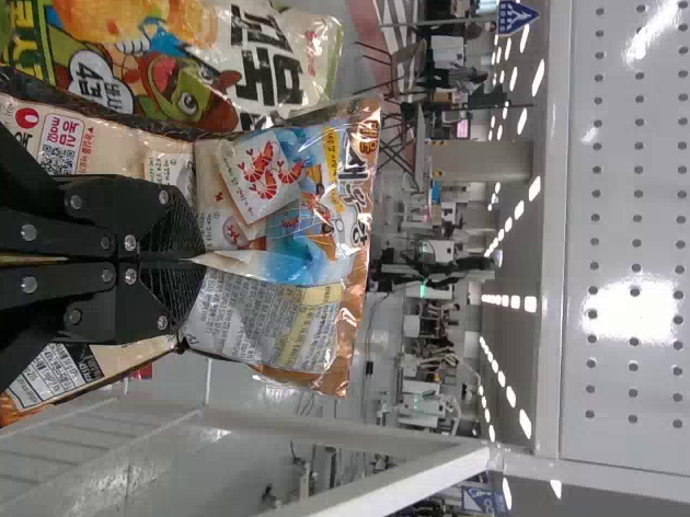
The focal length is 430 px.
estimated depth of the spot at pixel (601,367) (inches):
10.9
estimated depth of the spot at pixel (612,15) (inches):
11.5
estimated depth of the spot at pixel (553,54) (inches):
11.6
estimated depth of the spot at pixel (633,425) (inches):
10.6
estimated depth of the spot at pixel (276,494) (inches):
116.0
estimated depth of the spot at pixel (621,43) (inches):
11.4
